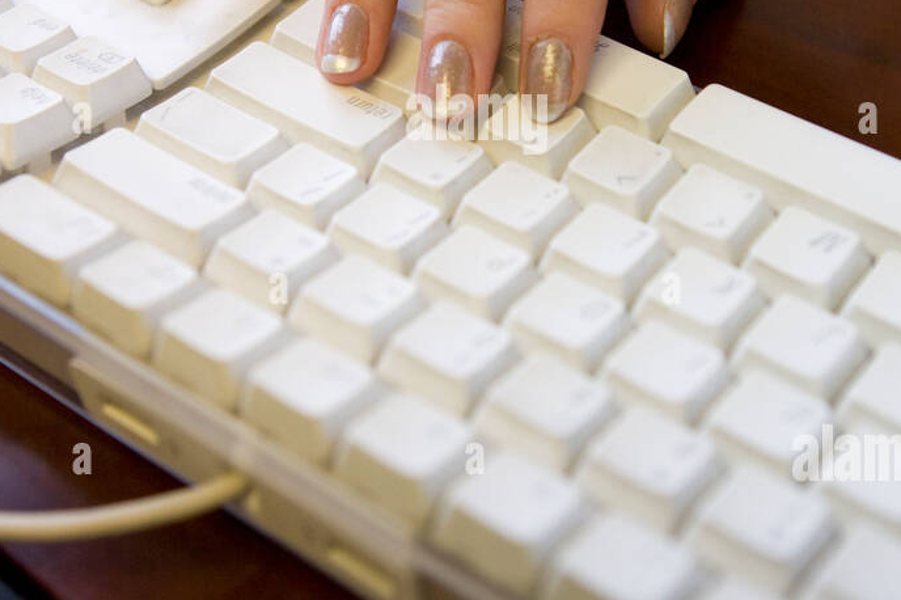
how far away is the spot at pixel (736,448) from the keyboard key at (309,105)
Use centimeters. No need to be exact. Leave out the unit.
12
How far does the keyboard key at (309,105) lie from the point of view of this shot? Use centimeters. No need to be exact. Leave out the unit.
40
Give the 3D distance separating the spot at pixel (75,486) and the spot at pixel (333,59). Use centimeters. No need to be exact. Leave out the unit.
10
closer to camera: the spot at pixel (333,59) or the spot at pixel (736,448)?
spot at pixel (736,448)
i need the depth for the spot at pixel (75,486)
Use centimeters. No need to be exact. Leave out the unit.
37
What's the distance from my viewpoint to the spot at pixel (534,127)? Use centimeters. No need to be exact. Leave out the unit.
40
